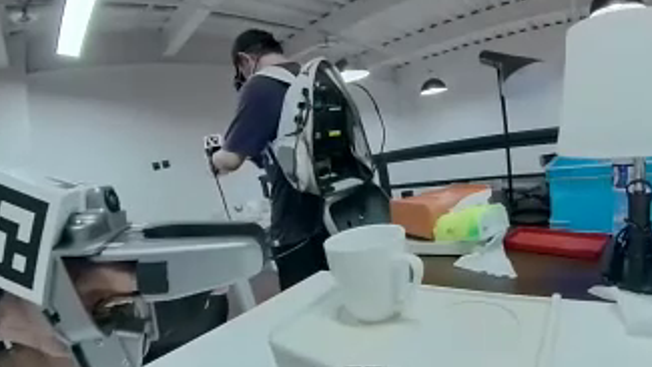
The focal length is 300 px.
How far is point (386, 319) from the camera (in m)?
0.278
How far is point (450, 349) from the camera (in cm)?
21.7
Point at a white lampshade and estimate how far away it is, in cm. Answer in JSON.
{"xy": [630, 87], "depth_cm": 25.2}
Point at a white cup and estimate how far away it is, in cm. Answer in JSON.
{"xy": [368, 259], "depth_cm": 25.4}
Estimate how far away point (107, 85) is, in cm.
260.8
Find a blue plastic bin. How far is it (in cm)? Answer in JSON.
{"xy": [572, 191], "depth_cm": 55.5}
